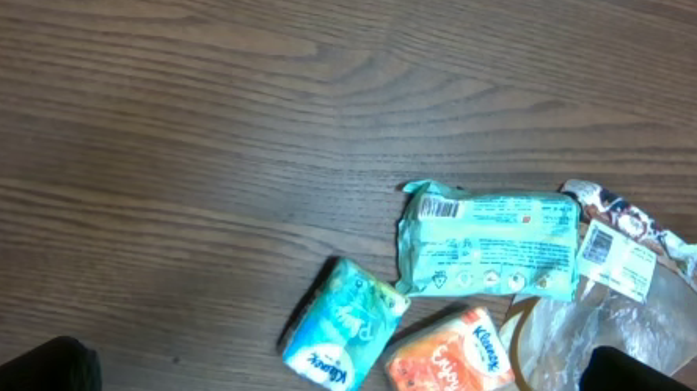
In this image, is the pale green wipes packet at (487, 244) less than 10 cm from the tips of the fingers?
No.
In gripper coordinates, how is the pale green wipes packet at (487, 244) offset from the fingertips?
Right by 9.9 cm, then down by 10.6 cm, then forward by 21.1 cm.
